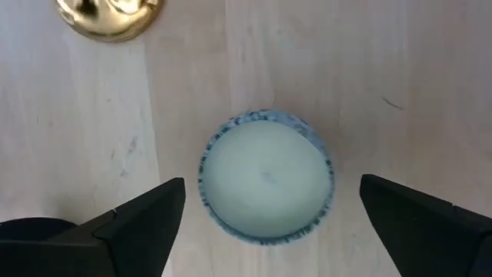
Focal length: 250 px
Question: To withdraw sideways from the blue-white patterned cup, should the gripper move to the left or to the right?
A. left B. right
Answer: B

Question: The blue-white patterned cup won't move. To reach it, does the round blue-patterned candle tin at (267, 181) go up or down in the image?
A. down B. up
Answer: A

